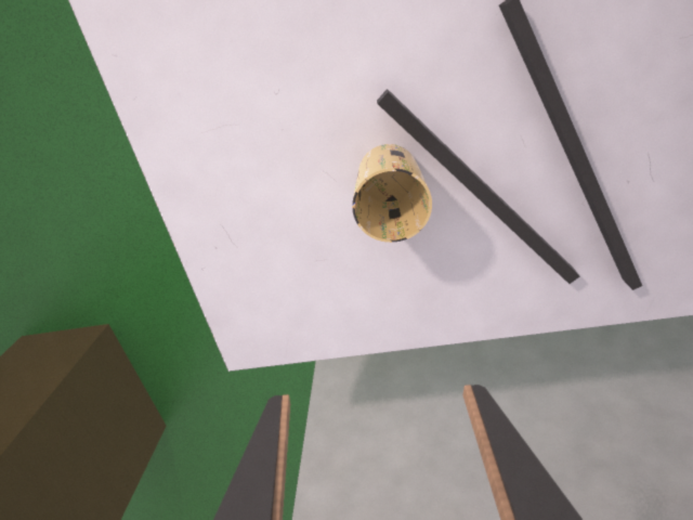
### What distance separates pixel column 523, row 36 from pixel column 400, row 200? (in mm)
158 mm

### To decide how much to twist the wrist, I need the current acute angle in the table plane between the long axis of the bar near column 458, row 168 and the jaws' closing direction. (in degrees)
43°

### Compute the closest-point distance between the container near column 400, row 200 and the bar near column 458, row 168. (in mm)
12 mm

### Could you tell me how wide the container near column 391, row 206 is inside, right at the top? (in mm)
56 mm

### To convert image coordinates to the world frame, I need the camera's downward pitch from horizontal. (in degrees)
60°

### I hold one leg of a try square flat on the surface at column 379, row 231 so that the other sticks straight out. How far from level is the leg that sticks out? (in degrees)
2°

